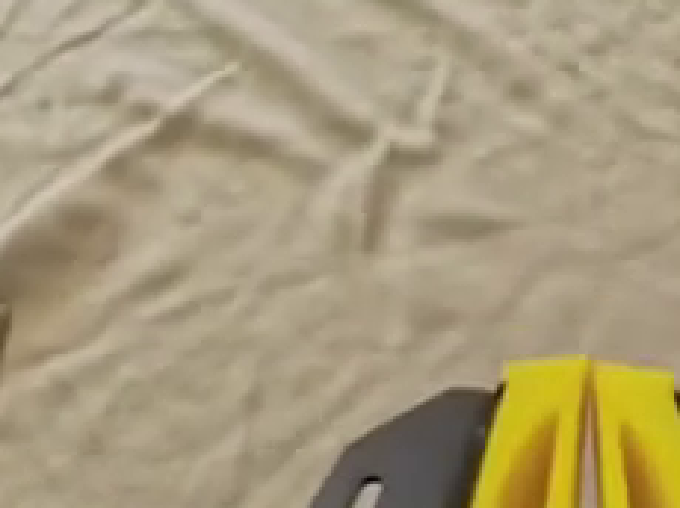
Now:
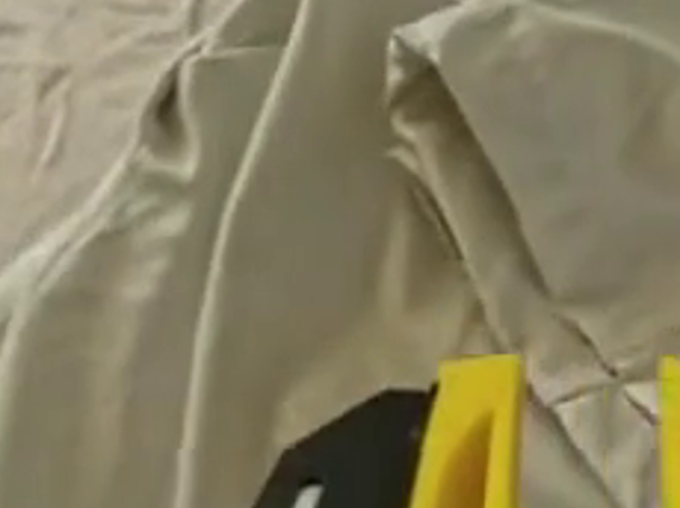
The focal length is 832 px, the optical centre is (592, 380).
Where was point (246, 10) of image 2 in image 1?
out of view
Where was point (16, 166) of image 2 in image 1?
out of view
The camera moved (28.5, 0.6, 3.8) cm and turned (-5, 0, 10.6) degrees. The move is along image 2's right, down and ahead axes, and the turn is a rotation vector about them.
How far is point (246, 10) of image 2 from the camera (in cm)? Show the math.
Match in image 1: out of view, so can't triangulate
Depth by eye ≈ 24.4 cm
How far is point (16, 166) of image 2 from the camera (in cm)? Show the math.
Match in image 1: out of view, so can't triangulate
Depth by eye ≈ 28.1 cm
